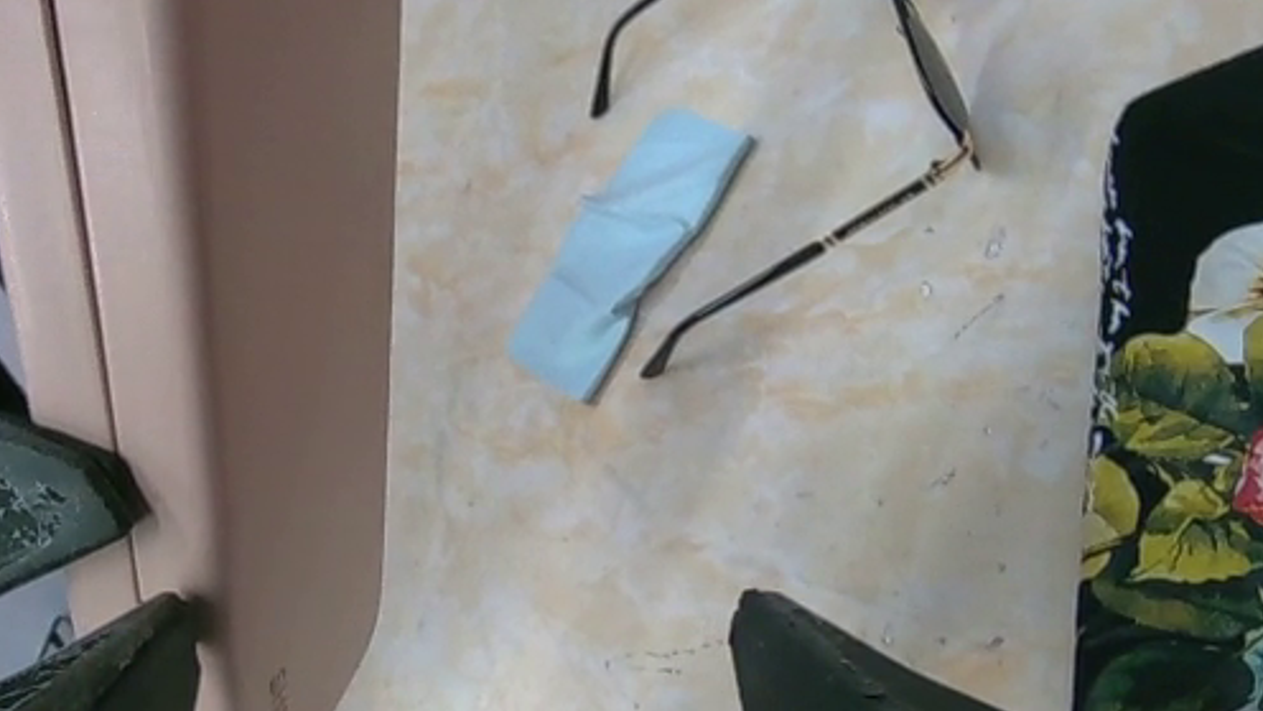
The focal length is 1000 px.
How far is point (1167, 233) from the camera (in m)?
0.27
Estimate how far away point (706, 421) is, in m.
0.39
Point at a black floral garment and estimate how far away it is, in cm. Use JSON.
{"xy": [1198, 541], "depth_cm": 24.4}
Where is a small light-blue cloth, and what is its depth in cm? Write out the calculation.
Pixel: (637, 225)
Edge pixels: (539, 375), (704, 120)
Apparent size = sqrt((704 - 539)**2 + (375 - 120)**2) = 304 px
Actual size ~ 13.1 cm
Distance from the camera = focal length * actual size / apparent size = 1000 * 13.1 / 304 = 43.1 cm
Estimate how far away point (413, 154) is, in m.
0.58
